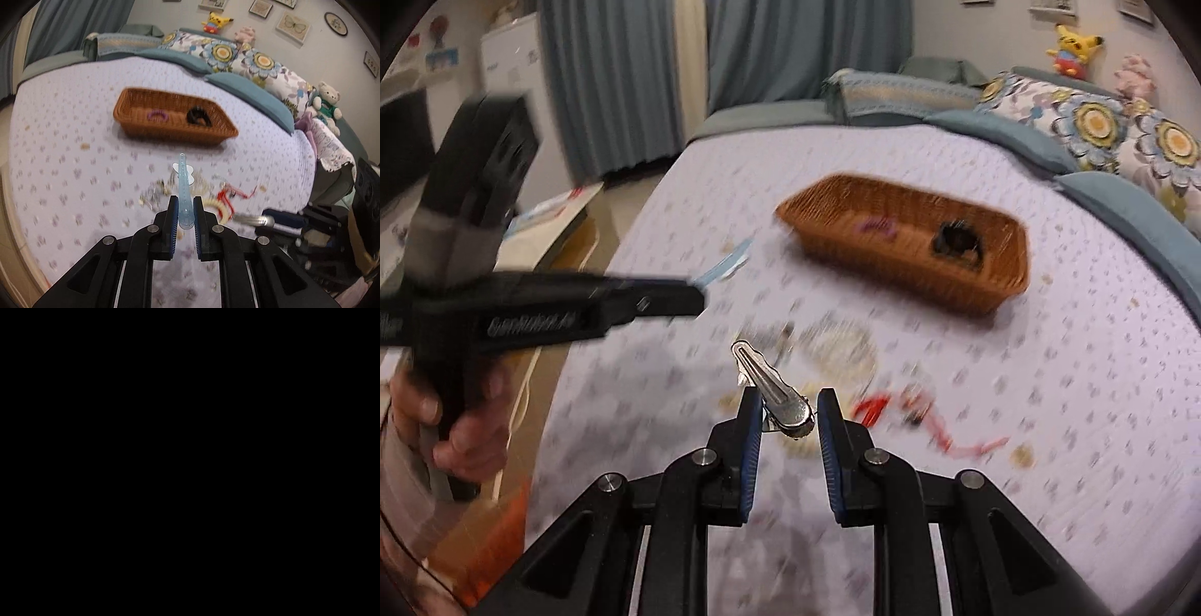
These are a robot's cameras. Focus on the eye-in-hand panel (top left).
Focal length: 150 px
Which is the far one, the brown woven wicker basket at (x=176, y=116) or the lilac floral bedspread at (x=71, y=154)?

the brown woven wicker basket

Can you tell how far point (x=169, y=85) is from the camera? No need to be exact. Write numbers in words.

six hundred thirty-three millimetres

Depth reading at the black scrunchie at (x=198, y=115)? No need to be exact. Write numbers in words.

three hundred eighty-nine millimetres

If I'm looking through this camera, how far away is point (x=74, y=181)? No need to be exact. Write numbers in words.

one hundred eighty millimetres

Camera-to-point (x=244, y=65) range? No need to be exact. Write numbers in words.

eight hundred forty-two millimetres

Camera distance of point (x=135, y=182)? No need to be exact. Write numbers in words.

two hundred twenty-six millimetres

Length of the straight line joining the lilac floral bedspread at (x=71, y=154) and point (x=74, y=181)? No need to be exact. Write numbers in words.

sixty-seven millimetres

